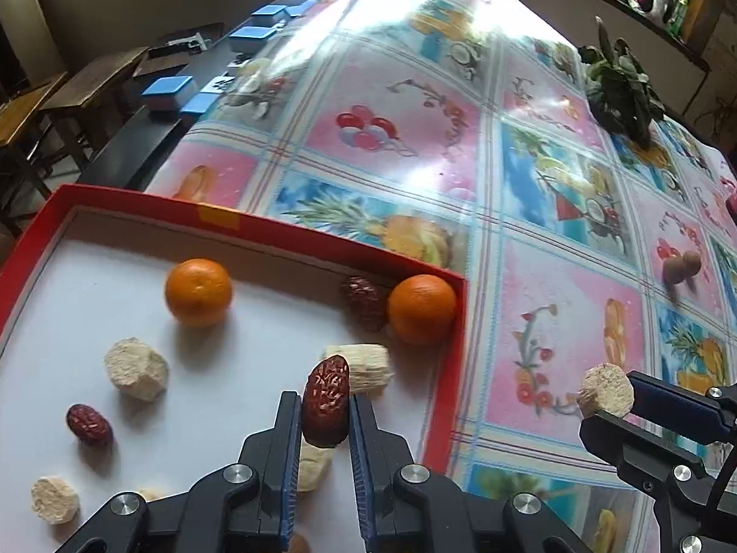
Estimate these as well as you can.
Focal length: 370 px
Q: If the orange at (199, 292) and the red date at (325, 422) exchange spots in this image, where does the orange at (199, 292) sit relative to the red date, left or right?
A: Right.
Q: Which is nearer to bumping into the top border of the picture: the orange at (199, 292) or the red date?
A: The orange.
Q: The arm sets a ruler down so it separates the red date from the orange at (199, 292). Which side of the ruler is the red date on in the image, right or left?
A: Right.
